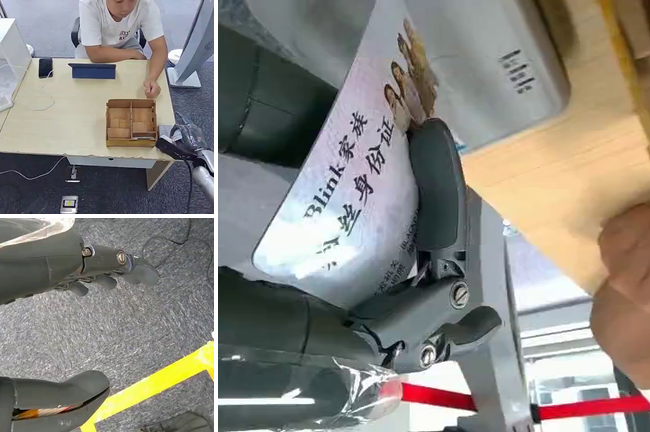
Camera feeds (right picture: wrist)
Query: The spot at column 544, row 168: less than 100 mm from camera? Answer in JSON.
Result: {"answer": false}
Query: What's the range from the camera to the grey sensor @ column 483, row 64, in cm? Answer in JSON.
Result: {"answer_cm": 15.6}
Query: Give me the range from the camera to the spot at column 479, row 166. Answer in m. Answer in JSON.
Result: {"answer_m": 0.266}
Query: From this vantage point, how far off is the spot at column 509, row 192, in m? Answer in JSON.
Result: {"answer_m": 0.299}
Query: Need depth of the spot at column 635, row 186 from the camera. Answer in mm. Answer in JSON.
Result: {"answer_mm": 293}
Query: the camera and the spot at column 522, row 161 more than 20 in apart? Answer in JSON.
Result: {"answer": false}
